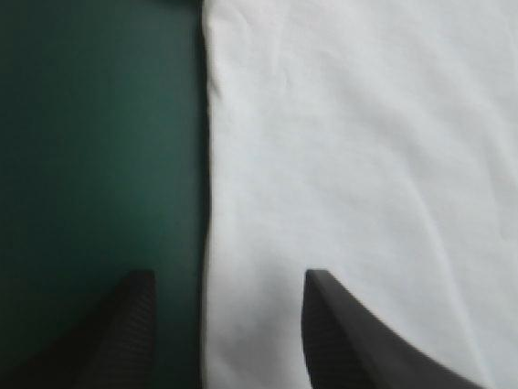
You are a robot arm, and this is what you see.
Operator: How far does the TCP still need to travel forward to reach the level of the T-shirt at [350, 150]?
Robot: Close to 0.044 m.
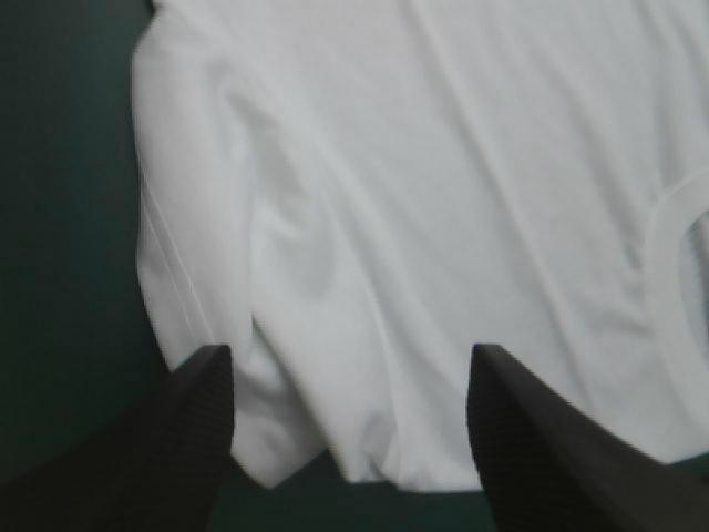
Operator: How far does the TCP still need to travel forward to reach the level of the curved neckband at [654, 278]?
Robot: Close to 0.167 m.
